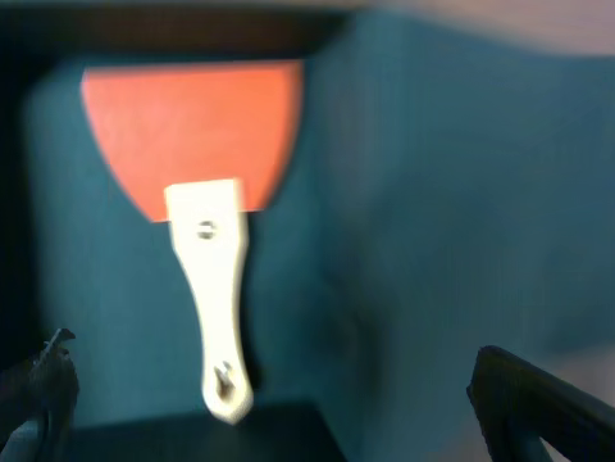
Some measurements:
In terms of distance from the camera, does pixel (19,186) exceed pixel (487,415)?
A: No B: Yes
B: Yes
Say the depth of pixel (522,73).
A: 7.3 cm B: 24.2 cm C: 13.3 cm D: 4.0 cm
B: 24.2 cm
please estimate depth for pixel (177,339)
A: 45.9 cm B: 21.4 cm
B: 21.4 cm
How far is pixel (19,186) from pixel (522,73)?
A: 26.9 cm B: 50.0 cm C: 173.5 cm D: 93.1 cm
A: 26.9 cm
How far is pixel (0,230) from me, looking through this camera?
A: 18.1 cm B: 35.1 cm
A: 18.1 cm
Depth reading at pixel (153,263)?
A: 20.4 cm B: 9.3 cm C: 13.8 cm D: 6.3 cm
A: 20.4 cm
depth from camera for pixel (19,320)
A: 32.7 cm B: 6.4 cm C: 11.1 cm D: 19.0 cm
D: 19.0 cm
